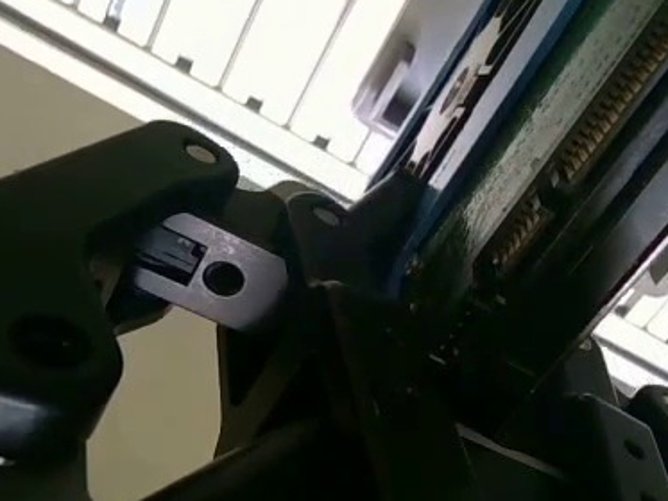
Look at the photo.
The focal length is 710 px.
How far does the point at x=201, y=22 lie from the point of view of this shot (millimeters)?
366 mm
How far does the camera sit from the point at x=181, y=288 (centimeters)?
10.9 cm
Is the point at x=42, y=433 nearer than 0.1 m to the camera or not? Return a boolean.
True
